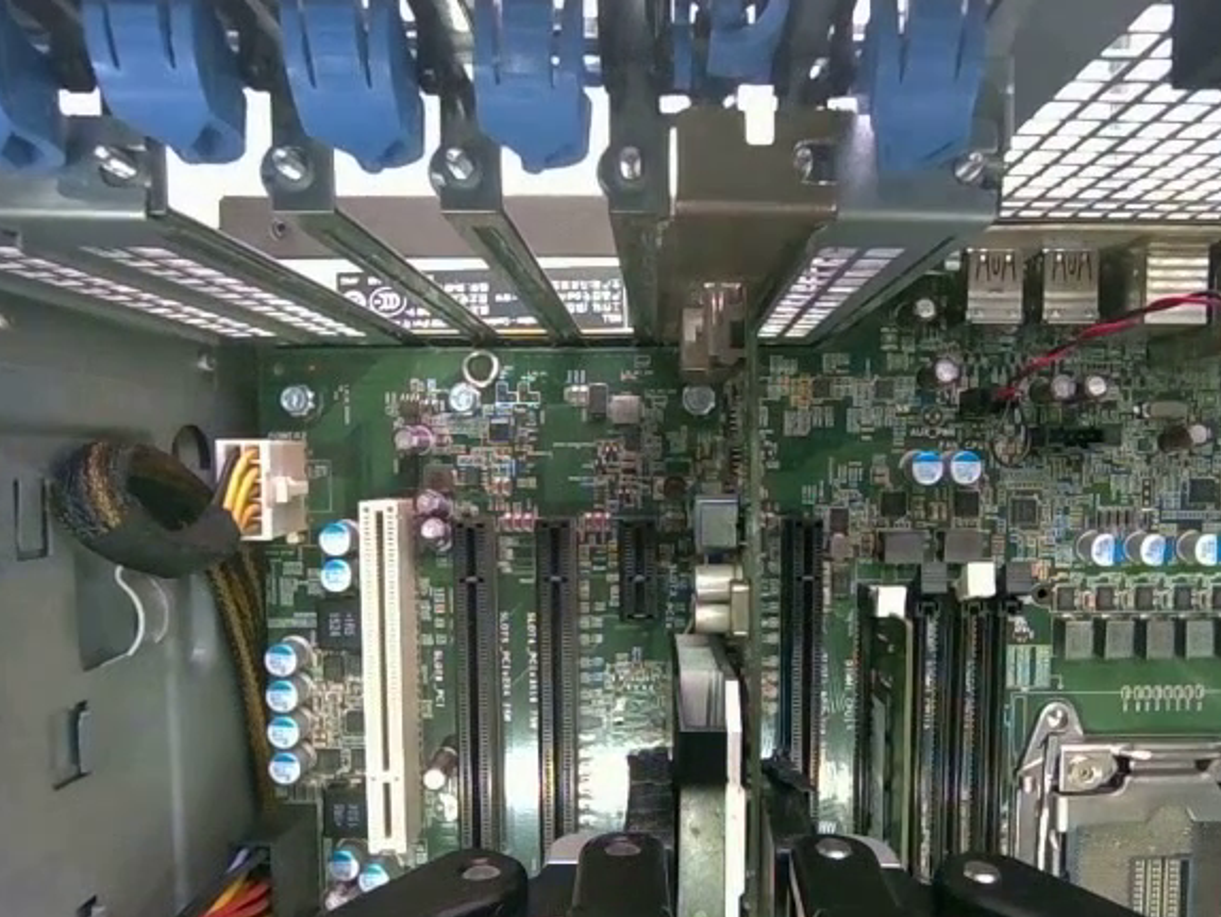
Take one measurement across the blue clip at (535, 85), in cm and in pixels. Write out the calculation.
True size ≈ 1.1 cm
Opposite edges: (475, 88), (583, 84)
Size in the image = √((583 − 475)² + (88 − 84)²) = 108 px
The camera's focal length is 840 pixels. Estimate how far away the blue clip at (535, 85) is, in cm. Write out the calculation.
Distance = focal length × true size / size in the image = 840 × 1.1 / 108 = 8.6 cm
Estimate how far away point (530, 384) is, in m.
0.208
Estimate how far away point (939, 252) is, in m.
0.119
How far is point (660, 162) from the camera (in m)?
0.099
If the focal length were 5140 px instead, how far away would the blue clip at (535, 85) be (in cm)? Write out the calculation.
Distance = focal length × true size / size in the image = 5140 × 1.1 / 108 = 52.4 cm
